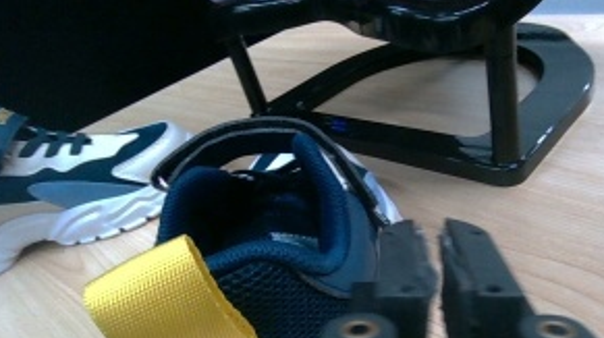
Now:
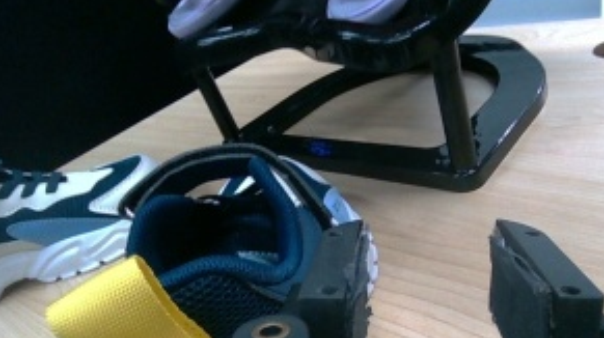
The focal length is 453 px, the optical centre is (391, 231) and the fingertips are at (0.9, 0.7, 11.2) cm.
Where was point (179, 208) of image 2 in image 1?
[215, 181]
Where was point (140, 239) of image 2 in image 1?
[174, 212]
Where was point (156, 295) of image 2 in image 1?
[206, 282]
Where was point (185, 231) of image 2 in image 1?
[219, 206]
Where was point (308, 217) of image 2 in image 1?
[355, 203]
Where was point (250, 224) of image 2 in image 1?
[283, 204]
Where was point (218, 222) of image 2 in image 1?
[250, 199]
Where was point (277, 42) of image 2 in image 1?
[319, 13]
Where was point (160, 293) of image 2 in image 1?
[209, 279]
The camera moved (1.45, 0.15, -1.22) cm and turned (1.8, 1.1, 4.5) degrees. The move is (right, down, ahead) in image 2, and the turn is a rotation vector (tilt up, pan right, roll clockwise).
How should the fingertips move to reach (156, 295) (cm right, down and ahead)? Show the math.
Match in image 1: (206, 282)
Lens distortion: small
With the camera's turn undone = (206, 282) rotated by (-1.8, -1.1, -4.5) degrees = (200, 312)
Shift in x = 200 - 156 = 44 px
Pixels from centre = 200 - 391 = -191 px
Depth = (focal length × move right - pixels from centre × move ahead) / shift = (453 × 1.45 - (-191) × (-1.22)) / 44 = (656.85 - 233.02) / 44 = 423.83 / 44 = 9.6 cm
Right of the camera = (x - centre x) × depth / focal length = (156 - 391) × 9.6 / 453 = -5.0 cm
Down from the camera = (y - centre y) × depth / focal length = (295 - 231) × 9.6 / 453 = 1.4 cm
From the fingertips = (right, down, depth) - fingertips = (-5.0, 1.4, 9.6) - (0.9, 0.7, 11.2) = (-5.9, 0.7, -1.6) cm
Between the fingers? no
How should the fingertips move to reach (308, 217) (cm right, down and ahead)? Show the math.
Match in image 1: (355, 203)
Lens distortion: small
With the camera's turn undone = (355, 203) rotated by (-1.8, -1.1, -4.5) degrees = (345, 220)
Shift in x = 345 - 308 = 37 px
Pixels from centre = 345 - 391 = -46 px
Depth = (focal length × move right - pixels from centre × move ahead) / shift = (453 × 1.45 - (-46) × (-1.22)) / 37 = (656.85 - 56.12) / 37 = 600.73 / 37 = 16.2 cm
Right of the camera = (x - centre x) × depth / focal length = (308 - 391) × 16.2 / 453 = -3.0 cm
Down from the camera = (y - centre y) × depth / focal length = (217 - 231) × 16.2 / 453 = -0.5 cm
From the fingertips = (right, down, depth) - fingertips = (-3.0, -0.5, 16.2) - (0.9, 0.7, 11.2) = (-3.9, -1.2, 5.0) cm
Between the fingers? no
